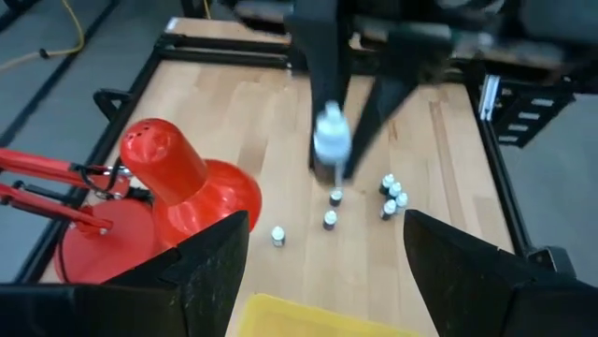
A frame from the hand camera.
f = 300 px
The off-center distance of the red desk lamp at (x=177, y=178) from the gripper centerline is 5 inches left.
